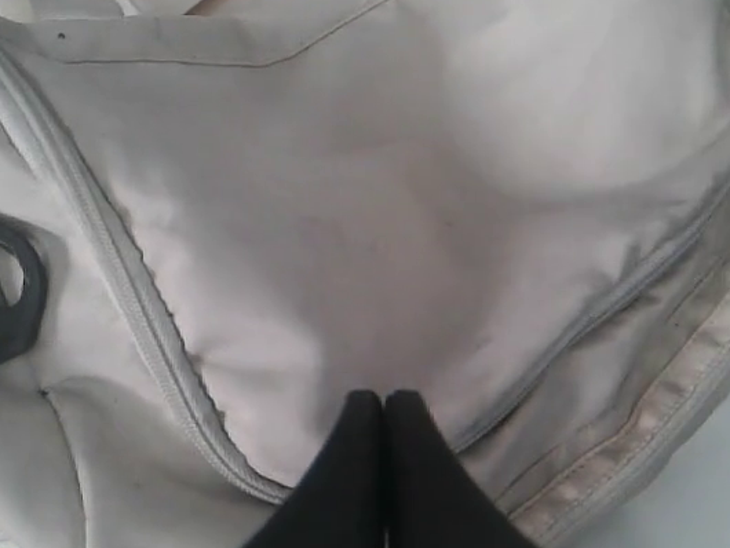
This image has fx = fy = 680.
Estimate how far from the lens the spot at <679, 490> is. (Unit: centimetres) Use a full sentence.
The camera is separated from the spot at <679, 490> by 36.0 cm.
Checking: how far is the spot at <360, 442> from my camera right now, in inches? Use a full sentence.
From the viewpoint of this photo, the spot at <360, 442> is 3.7 in away.
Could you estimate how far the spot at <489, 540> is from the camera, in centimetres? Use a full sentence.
In this image, the depth of the spot at <489, 540> is roughly 7.2 cm.
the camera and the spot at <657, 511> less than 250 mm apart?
no
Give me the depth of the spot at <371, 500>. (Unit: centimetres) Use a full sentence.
In this image, the depth of the spot at <371, 500> is roughly 8.3 cm.
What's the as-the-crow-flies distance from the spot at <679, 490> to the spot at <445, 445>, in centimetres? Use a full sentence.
In the real scene, the spot at <679, 490> and the spot at <445, 445> are separated by 32.2 cm, point to point.
